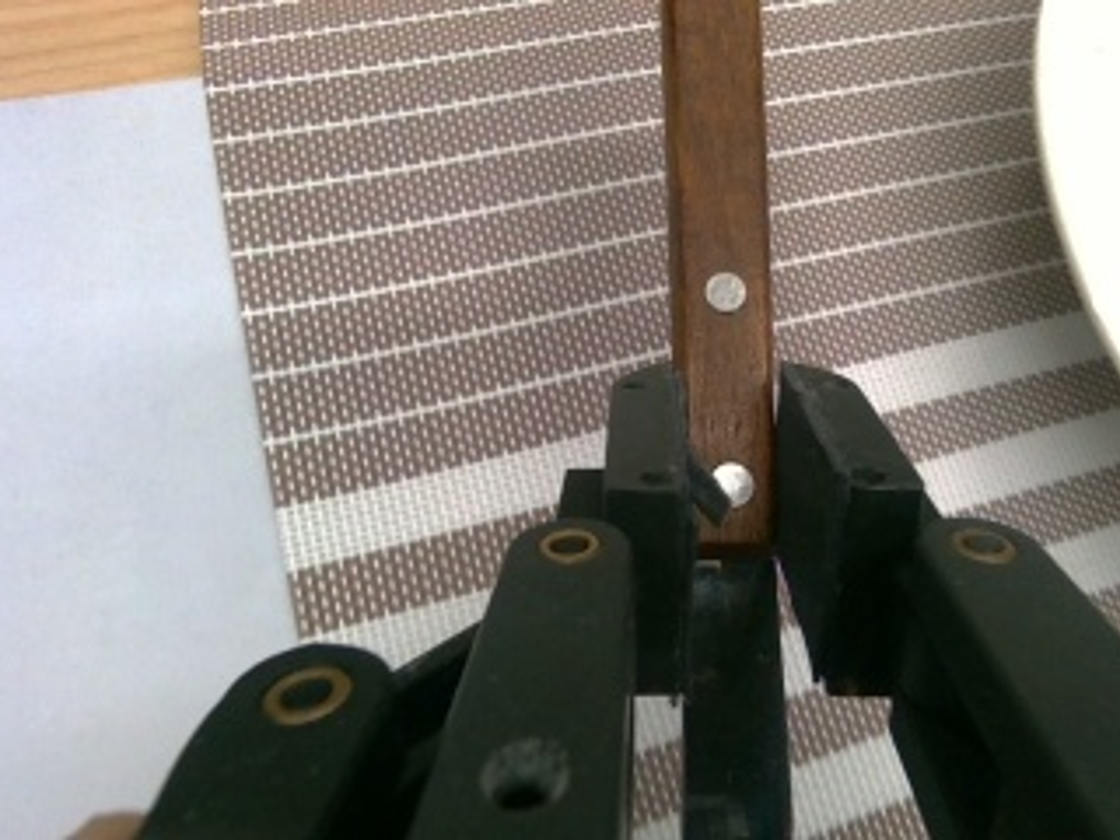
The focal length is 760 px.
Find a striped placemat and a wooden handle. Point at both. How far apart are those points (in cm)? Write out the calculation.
Striped placemat: pixel (435, 127), depth ≈ 15.9 cm
Wooden handle: pixel (729, 411), depth ≈ 9.7 cm
Gap across the image ≈ 8.2 cm
Depth gap = 15.9 − 9.7 = 6.2 cm
Total distance = √(gap across the image² + depth gap²) = √(8.2² + 6.2²) = 10.3 cm
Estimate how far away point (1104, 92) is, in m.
0.14
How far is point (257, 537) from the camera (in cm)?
13.2
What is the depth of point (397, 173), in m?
0.15
